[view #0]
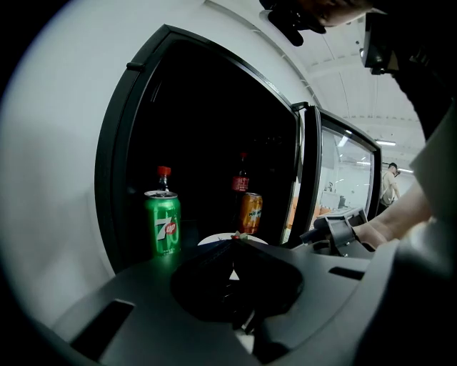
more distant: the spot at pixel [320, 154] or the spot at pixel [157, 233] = spot at pixel [320, 154]
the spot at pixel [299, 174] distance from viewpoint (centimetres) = 27.1
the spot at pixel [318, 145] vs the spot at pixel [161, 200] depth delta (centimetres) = 6.6
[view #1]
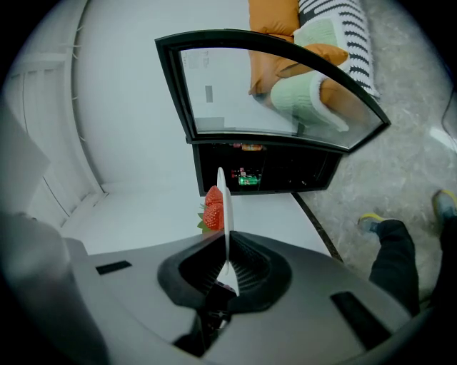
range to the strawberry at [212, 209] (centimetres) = 14.0
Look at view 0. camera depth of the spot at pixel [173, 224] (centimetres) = 14.3
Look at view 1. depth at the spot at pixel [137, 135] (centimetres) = 81.4
